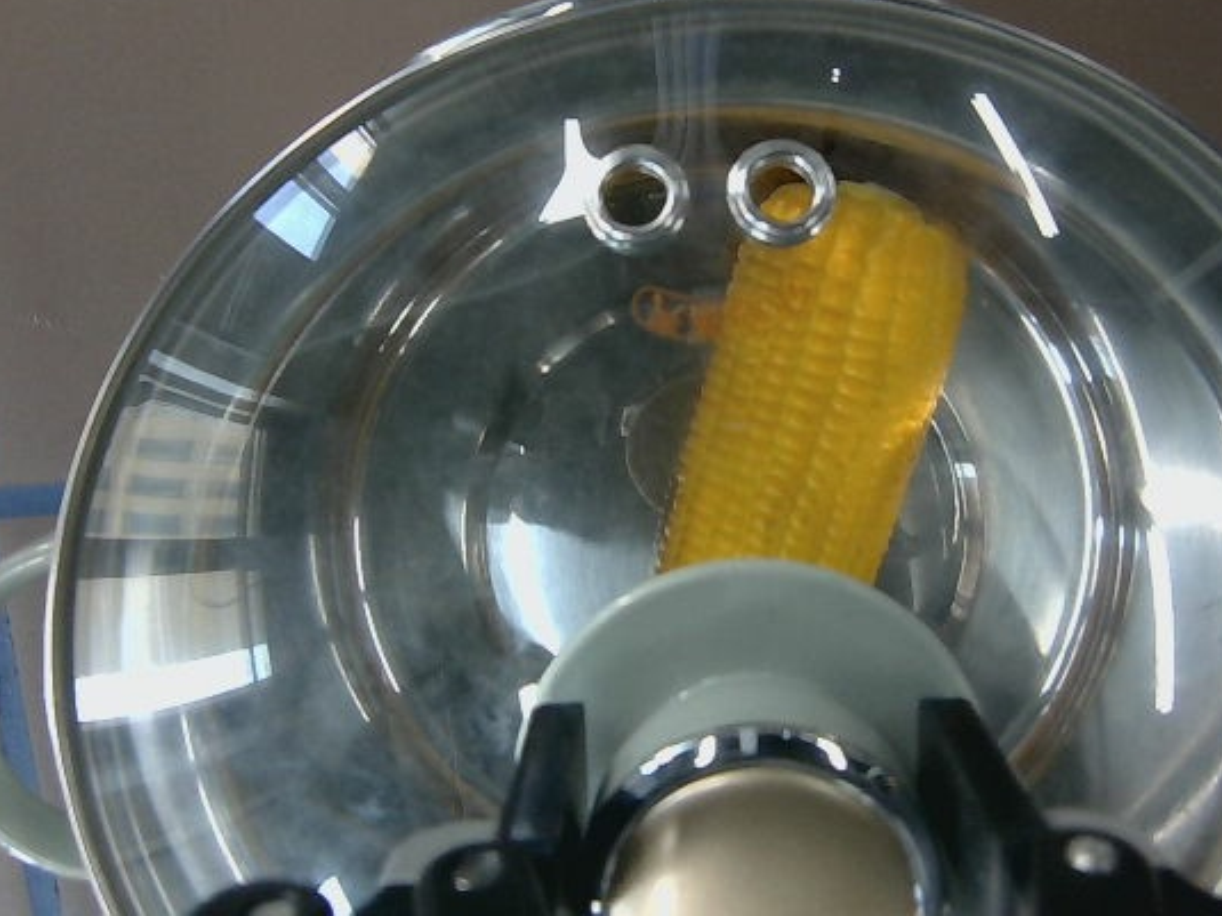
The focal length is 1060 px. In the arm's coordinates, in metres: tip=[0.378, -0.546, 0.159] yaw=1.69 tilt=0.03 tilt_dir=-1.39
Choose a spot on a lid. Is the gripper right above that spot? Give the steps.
Lid: at (378, 460)
Going straight down, the gripper lands at: (754, 757)
Error right in the picture ~ -0.085 m
Error up in the picture ~ 0.029 m
Picture right, in the arm's axes = (cos(yaw), sin(yaw)) = (cos(1.69), sin(1.69)) = (-0.119, 0.993)
Picture up, in the arm's axes = (-sin(yaw), cos(yaw)) = (-0.993, -0.119)
Move = error right * picture right + error up * picture up = -0.085 * (-0.119, 0.993) + 0.029 * (-0.993, -0.119) = (-0.019, -0.088) m
Target = tip + move = (0.378, -0.546) + (-0.019, -0.088) = (0.359, -0.634) m
Length of the move = sqrt((-0.019)**2 + (-0.088)**2) = 0.090 m
Lined up (within 0.02 m)? 0.090 >= 0.02, so no
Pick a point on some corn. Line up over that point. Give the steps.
Corn: at (839, 323)
Going straight down, the gripper lands at: (754, 757)
Error right in the picture ~ 0.021 m
Error up in the picture ~ 0.062 m
Picture right, in the arm's axes = (cos(yaw), sin(yaw)) = (cos(1.69), sin(1.69)) = (-0.119, 0.993)
Picture up, in the arm's axes = (-sin(yaw), cos(yaw)) = (-0.993, -0.119)
Move = error right * picture right + error up * picture up = 0.021 * (-0.119, 0.993) + 0.062 * (-0.993, -0.119) = (-0.064, 0.013) m
Target = tip + move = (0.378, -0.546) + (-0.064, 0.013) = (0.314, -0.533) m
Length of the move = sqrt((-0.064)**2 + 0.013**2) = 0.065 m
Lined up before the move (within 0.02 m)? 0.065 >= 0.02, so no
